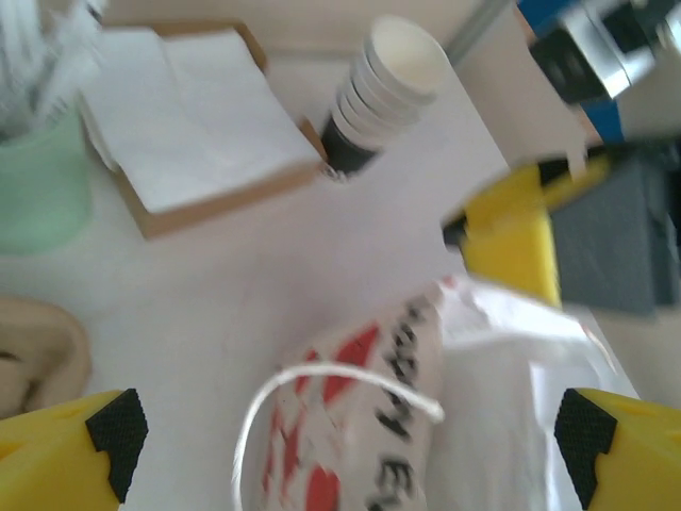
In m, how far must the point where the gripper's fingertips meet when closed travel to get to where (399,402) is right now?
0.108

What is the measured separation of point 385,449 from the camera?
191 mm

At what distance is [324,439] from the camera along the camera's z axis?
23.3 centimetres

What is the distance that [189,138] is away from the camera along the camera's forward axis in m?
0.425

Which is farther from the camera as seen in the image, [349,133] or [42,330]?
[349,133]

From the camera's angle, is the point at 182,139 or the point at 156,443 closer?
the point at 156,443

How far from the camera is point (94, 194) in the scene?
0.407 m

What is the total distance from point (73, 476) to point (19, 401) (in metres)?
0.276

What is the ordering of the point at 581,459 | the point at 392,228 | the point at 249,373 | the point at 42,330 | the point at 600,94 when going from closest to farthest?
the point at 581,459, the point at 600,94, the point at 42,330, the point at 249,373, the point at 392,228

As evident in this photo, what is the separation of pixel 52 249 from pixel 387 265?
1.157ft

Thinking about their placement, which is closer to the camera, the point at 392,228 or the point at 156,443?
the point at 156,443

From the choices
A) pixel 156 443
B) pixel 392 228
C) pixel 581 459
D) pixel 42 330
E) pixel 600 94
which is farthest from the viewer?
pixel 392 228

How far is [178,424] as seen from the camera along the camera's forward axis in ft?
1.188

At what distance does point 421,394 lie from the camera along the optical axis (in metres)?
0.186

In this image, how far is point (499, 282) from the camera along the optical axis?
0.548 ft

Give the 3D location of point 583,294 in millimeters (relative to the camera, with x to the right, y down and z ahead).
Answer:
(89, 14, 152)

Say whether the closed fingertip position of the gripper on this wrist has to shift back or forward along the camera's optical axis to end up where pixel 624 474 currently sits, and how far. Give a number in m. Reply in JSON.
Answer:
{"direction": "back", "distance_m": 0.021}

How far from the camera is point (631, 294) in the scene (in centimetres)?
15.0

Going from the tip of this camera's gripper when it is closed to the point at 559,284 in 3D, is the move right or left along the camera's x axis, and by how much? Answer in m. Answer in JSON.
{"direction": "right", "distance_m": 0.078}

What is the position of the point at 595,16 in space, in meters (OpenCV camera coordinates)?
(0.102, -0.095, 0.166)

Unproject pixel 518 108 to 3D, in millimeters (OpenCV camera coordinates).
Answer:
(310, -256, 725)

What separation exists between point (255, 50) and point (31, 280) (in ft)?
1.142

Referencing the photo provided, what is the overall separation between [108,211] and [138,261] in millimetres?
60

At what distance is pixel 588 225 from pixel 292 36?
0.565 meters

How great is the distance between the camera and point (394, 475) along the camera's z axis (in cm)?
18.3

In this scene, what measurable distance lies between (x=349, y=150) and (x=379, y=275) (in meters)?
0.153

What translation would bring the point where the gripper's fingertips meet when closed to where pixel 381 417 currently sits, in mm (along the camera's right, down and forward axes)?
(18, 43, 106)
